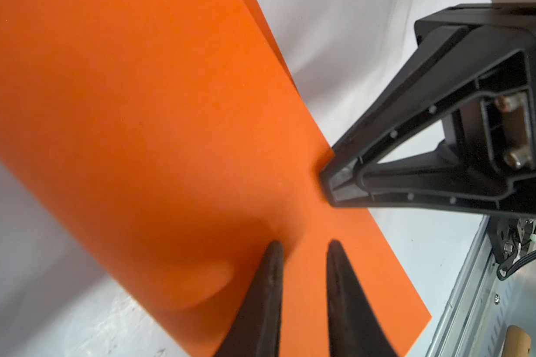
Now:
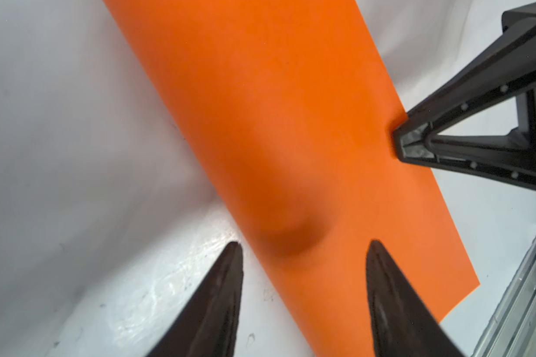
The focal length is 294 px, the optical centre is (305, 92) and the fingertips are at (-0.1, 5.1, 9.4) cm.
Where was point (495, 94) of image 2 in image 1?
[424, 116]
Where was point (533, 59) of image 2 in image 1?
[457, 73]
